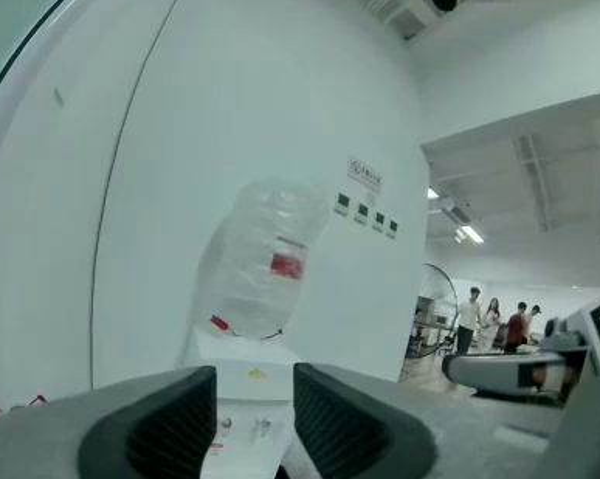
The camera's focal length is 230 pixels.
Question: Any dispenser in view? Format: JSON
Answer: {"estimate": true}

Question: Estimate the camera's range to point (84, 262). Answer in cm. Format: JSON
Answer: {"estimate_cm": 51.7}

Question: Which object has the greater depth, point (363, 295) or point (197, 324)? Format: JSON
Answer: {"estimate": "point (363, 295)"}

